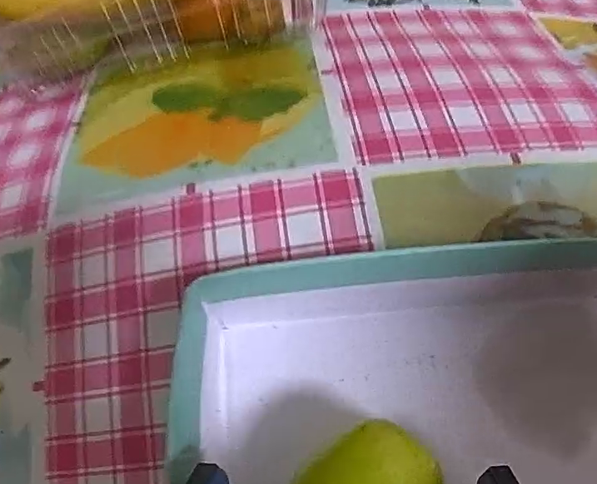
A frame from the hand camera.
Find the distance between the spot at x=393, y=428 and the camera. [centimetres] 11.3
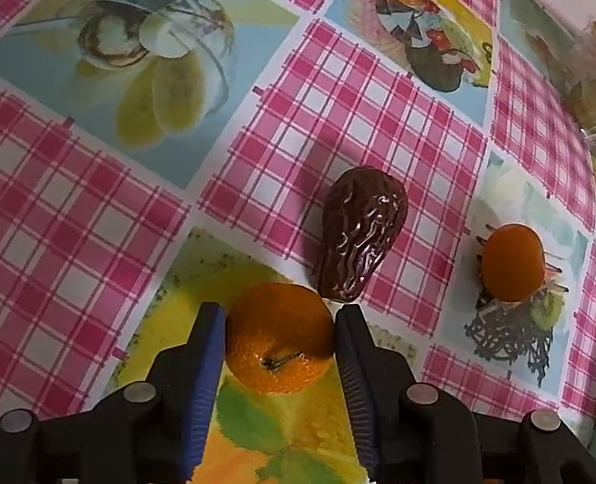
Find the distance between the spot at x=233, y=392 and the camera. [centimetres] 14.7
